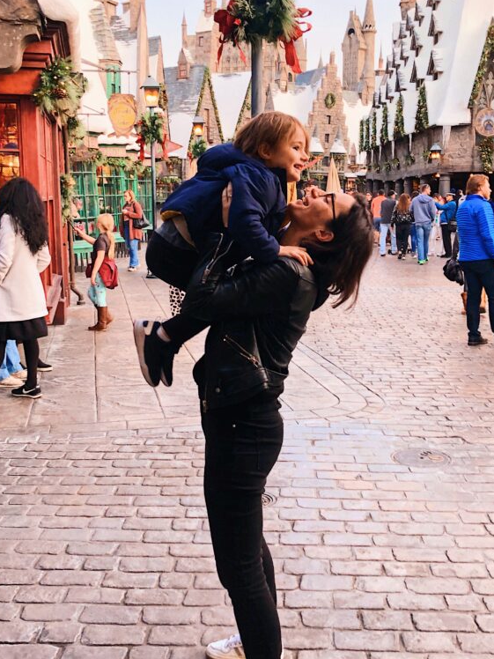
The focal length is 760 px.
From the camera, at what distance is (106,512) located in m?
4.40

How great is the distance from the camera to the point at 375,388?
7.29 meters

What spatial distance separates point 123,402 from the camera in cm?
678

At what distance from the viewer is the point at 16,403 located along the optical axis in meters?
6.65

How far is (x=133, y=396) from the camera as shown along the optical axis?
6.96 metres

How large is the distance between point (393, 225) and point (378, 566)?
22068mm

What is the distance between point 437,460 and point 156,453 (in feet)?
6.43

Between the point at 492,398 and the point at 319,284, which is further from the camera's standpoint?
the point at 492,398

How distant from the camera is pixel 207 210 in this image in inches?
92.5

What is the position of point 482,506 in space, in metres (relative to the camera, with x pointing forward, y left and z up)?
(4.47, -1.38, -1.03)

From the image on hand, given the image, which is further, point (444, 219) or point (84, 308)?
point (444, 219)

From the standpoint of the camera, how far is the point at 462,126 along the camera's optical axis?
42.8 metres

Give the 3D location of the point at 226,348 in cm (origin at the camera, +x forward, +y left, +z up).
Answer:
(239, 6, -6)

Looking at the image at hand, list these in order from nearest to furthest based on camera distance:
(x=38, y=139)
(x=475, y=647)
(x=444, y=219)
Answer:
(x=475, y=647), (x=38, y=139), (x=444, y=219)

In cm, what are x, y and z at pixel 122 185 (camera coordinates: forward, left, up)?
(2761, 451, 524)

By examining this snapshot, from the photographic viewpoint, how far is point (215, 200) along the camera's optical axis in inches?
92.2

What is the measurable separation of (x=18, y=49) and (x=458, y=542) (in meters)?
5.76

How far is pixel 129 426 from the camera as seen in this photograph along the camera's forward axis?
6.05 meters

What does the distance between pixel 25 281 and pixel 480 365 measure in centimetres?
483

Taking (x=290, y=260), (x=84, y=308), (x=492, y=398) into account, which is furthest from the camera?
(x=84, y=308)

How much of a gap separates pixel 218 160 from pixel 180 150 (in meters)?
50.9

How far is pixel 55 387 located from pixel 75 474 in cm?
244
